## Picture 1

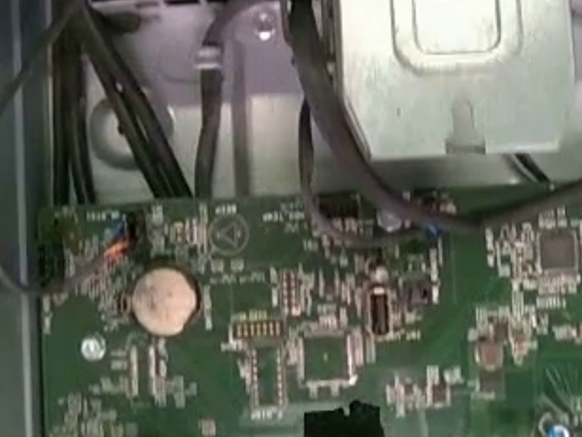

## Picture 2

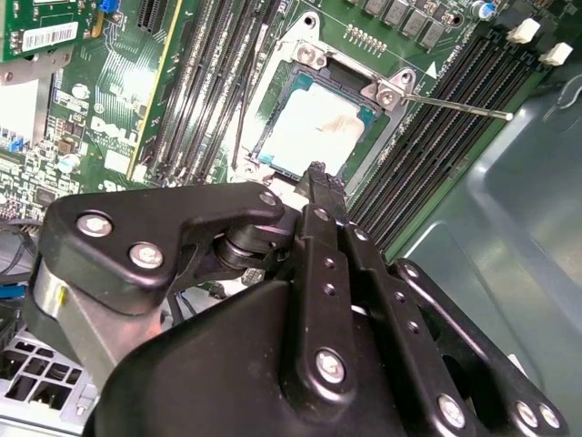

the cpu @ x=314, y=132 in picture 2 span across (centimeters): 4.3
